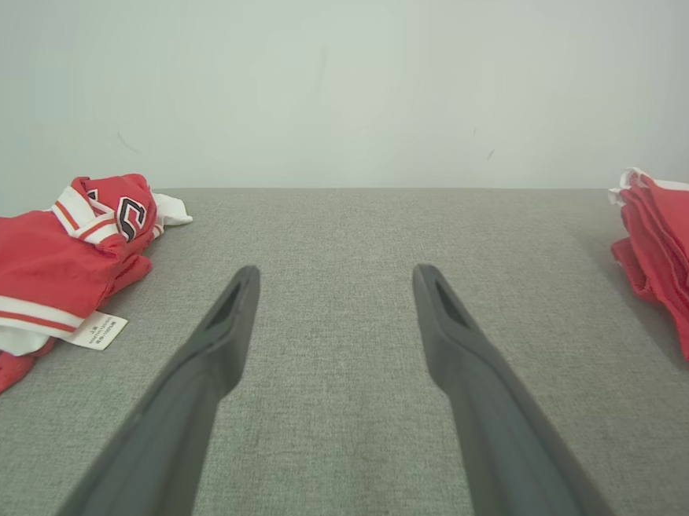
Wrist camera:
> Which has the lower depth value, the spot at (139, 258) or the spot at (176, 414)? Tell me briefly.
The spot at (176, 414).
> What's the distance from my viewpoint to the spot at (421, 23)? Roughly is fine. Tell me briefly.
I'd estimate 21 inches.
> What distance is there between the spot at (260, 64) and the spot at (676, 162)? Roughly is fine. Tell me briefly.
They're about 27 inches apart.
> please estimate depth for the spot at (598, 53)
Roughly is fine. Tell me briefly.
22 inches.
